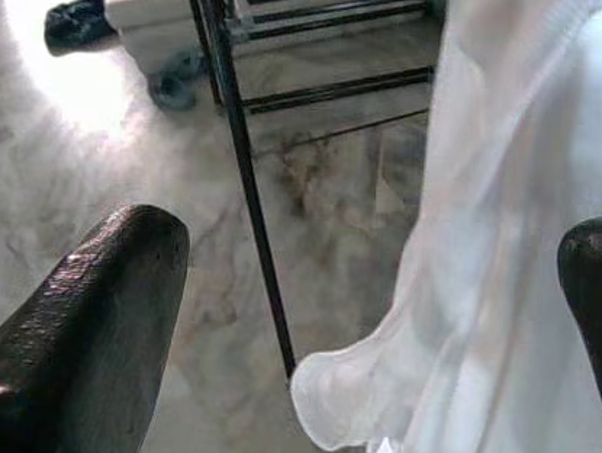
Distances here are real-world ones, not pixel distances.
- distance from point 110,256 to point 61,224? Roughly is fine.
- 109 cm
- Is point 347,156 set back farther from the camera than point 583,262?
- yes
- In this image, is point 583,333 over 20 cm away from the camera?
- no
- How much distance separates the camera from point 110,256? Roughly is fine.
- 8 cm
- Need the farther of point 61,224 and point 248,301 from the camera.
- point 61,224
